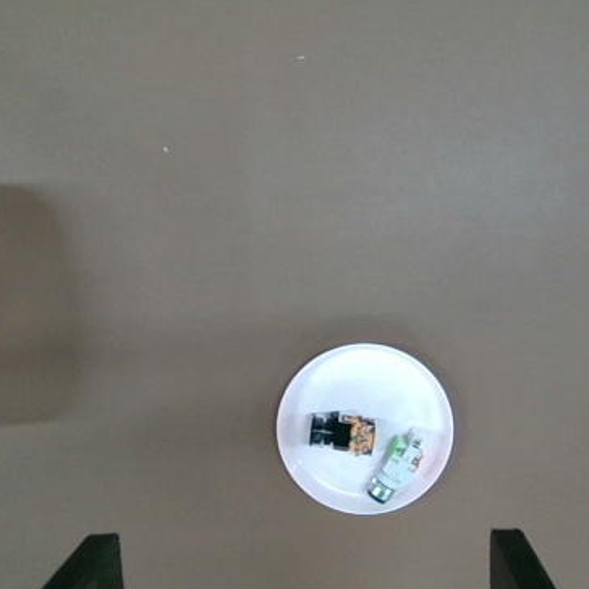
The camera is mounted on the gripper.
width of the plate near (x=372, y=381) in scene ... 18.4 centimetres.
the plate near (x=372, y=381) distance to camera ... 66.1 centimetres.
